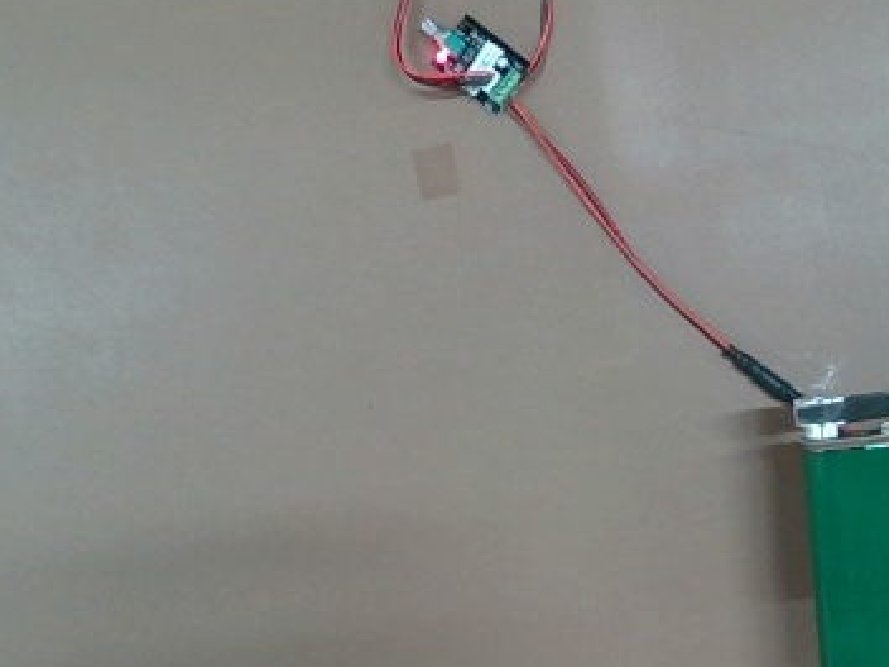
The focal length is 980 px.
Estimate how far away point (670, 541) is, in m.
0.591
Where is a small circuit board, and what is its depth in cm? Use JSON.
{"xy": [468, 49], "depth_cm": 55.9}
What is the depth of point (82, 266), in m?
0.588
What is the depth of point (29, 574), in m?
0.608
